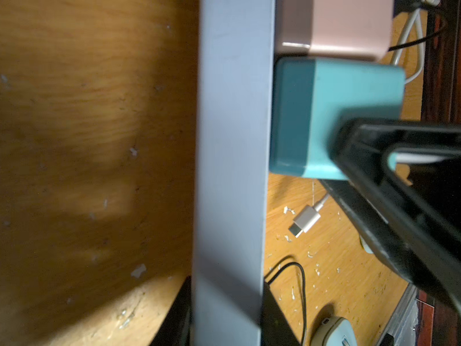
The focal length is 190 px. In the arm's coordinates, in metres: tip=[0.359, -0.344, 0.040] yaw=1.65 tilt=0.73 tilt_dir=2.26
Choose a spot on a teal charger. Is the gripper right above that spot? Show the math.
Teal charger: at (326, 114)
Going straight down, the gripper lands at: (193, 261)
Gap right in the image ≈ 0.017 m
Gap up in the image ≈ 0.073 m
Image right, in the arm's axes = (cos(yaw), sin(yaw)) = (cos(1.65), sin(1.65)) = (-0.079, 0.997)
Image up, in the arm's axes = (-sin(yaw), cos(yaw)) = (-0.997, -0.079)
Move = gap right × image right + gap up × image up = 0.017 × (-0.079, 0.997) + 0.073 × (-0.997, -0.079) = (-0.074, 0.011) m
Goal = tip + move = (0.359, -0.344) + (-0.074, 0.011) = (0.285, -0.333) m
Length of the move = √((-0.074)² + 0.011²) = 0.075 m
Lined up (within 0.02 m)? 0.075 ≥ 0.02, so no
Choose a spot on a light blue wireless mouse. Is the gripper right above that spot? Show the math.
Light blue wireless mouse: at (332, 332)
Going straight down, the gripper lands at: (193, 261)
Gap right in the image ≈ 0.149 m
Gap up in the image ≈ -0.108 m
Image right, in the arm's axes = (cos(yaw), sin(yaw)) = (cos(1.65), sin(1.65)) = (-0.079, 0.997)
Image up, in the arm's axes = (-sin(yaw), cos(yaw)) = (-0.997, -0.079)
Move = gap right × image right + gap up × image up = 0.149 × (-0.079, 0.997) + (-0.108) × (-0.997, -0.079) = (0.096, 0.157) m
Goal = tip + move = (0.359, -0.344) + (0.096, 0.157) = (0.455, -0.187) m
Length of the move = √(0.096² + 0.157²) = 0.184 m
Lined up (within 0.02 m)? 0.184 ≥ 0.02, so no
